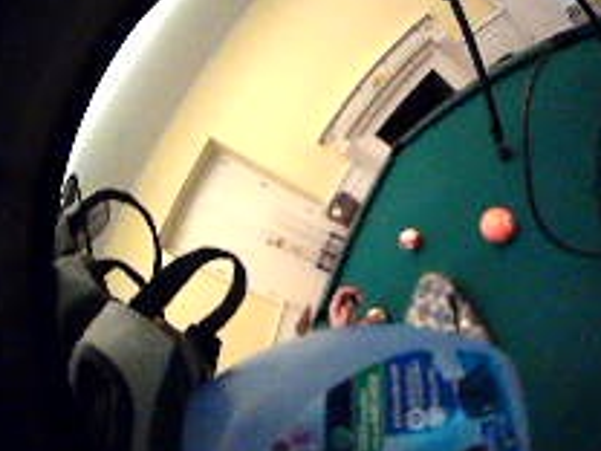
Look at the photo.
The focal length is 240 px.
Measured from the camera, the farther of the spot at x=255, y=342 and the spot at x=267, y=244 is the spot at x=267, y=244.
In this image, the depth of the spot at x=296, y=264 is roughly 9.6 ft.
From the viewpoint of this photo, the spot at x=374, y=59 is 8.0 ft away.
